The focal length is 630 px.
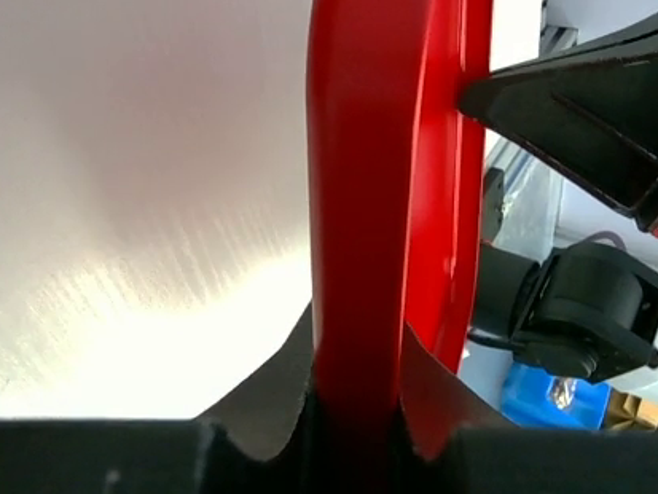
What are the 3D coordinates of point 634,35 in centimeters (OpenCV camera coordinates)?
(11.1, -7.6, 21.7)

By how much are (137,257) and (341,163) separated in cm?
16.3

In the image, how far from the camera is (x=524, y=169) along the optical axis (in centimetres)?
58.0

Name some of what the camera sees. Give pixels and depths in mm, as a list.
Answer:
- lid [395,163]: 67 mm

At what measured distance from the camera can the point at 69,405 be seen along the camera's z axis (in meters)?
0.211

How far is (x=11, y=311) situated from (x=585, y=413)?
1.968ft

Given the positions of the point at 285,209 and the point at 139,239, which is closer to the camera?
the point at 139,239

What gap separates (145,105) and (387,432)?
0.516ft

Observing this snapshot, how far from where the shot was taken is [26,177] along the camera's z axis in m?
0.173

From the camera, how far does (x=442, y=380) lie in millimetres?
92

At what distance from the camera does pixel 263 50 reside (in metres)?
0.236

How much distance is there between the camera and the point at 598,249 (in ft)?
1.335

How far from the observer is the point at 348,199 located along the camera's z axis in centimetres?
7.0

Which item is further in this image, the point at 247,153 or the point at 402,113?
the point at 247,153

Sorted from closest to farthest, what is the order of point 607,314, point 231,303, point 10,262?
point 10,262 → point 231,303 → point 607,314

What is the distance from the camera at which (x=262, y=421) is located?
7.7cm

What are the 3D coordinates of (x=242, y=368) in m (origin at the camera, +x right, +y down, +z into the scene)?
(-0.039, 0.056, 0.291)

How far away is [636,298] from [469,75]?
0.752 feet
